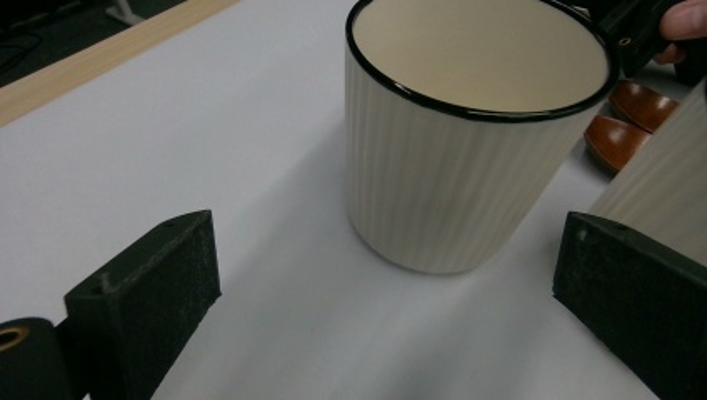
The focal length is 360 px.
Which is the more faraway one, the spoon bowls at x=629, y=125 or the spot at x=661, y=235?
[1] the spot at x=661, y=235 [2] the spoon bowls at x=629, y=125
[2]

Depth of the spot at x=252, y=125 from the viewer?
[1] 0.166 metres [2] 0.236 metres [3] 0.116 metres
[2]

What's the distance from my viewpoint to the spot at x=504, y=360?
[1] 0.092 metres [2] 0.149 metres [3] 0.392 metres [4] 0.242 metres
[2]

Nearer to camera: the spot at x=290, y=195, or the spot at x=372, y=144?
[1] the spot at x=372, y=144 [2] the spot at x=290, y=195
[1]

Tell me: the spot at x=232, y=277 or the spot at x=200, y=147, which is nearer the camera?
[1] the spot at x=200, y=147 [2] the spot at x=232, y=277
[2]

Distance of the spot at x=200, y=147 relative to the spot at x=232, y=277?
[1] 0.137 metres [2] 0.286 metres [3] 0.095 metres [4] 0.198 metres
[3]

